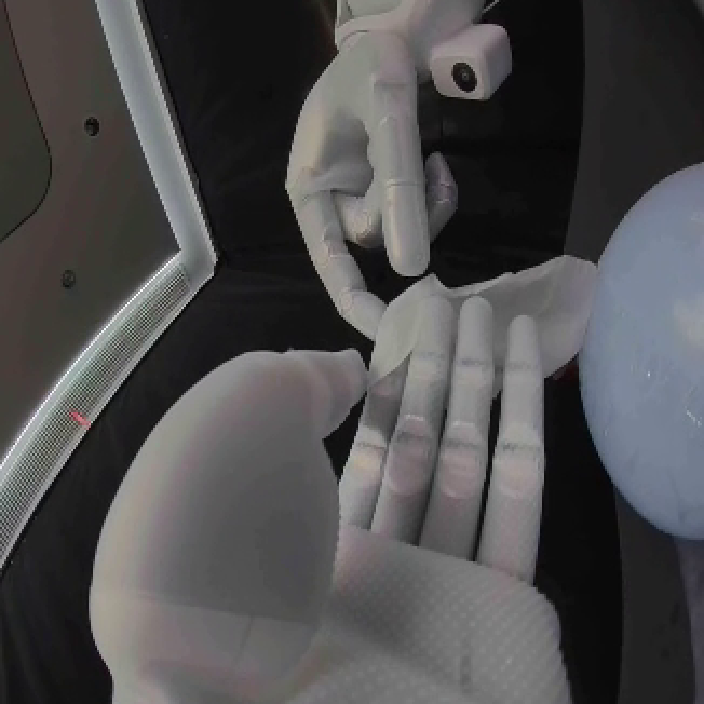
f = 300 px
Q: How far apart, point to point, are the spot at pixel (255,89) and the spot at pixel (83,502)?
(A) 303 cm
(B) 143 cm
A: (B) 143 cm
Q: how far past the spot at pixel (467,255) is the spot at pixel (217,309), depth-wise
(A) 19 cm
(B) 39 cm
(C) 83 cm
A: (A) 19 cm
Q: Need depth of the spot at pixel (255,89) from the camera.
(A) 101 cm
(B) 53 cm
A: (A) 101 cm
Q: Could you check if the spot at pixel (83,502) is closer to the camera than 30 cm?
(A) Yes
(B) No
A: (B) No
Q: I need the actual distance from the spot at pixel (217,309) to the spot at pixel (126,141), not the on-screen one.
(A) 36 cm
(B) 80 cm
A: (B) 80 cm
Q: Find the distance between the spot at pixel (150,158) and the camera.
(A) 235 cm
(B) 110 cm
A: (B) 110 cm
